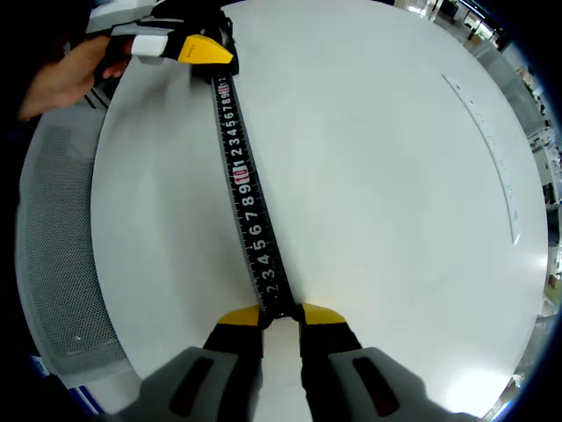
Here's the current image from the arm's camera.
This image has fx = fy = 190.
distance the blade at x=243, y=180 and pixel x=288, y=73
Report lengths in centimetres. Digits only.

13.6

distance pixel x=231, y=105 and pixel x=177, y=290
Report lengths in centimetres. Digits only.

16.3

distance pixel x=351, y=107 and pixel x=441, y=234
Report lengths in centimetres. Digits only.

14.6

distance pixel x=218, y=294 and pixel x=169, y=178
Report lengths in centimetres. Digits only.

11.2

Quick one: pixel x=169, y=178 or the blade at x=243, y=180, which is farther out from the camera?

pixel x=169, y=178

Along the viewing direction, how far away is pixel x=288, y=73 (centimetres)? Digits only.

15.3

